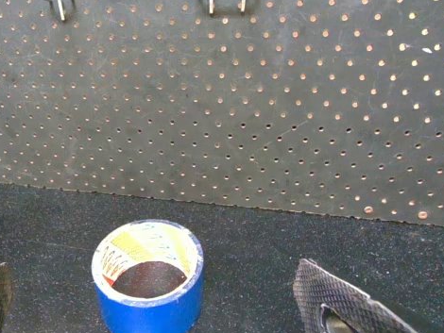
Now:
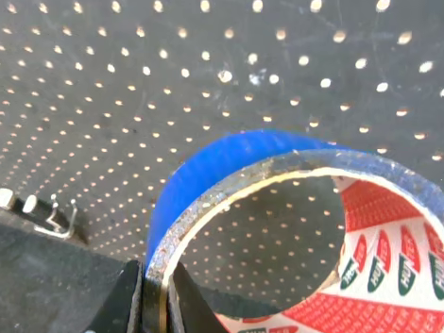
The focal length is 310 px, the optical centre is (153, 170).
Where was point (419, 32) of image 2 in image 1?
out of view
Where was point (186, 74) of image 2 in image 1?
out of view
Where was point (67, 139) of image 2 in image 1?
out of view
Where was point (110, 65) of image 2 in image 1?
out of view
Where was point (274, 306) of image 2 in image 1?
[127, 193]
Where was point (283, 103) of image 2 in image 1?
out of view
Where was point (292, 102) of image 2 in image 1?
out of view
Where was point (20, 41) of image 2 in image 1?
out of view
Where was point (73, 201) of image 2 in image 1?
out of view
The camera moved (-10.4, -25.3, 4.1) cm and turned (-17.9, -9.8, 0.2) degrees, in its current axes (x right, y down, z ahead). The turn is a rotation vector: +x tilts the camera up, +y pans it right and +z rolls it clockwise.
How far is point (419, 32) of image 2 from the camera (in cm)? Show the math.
Same point in image 1: out of view, so can't triangulate
Depth by eye: about 13.8 cm
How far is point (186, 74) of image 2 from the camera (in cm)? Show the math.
Same point in image 1: out of view, so can't triangulate
Depth by eye: about 19.5 cm
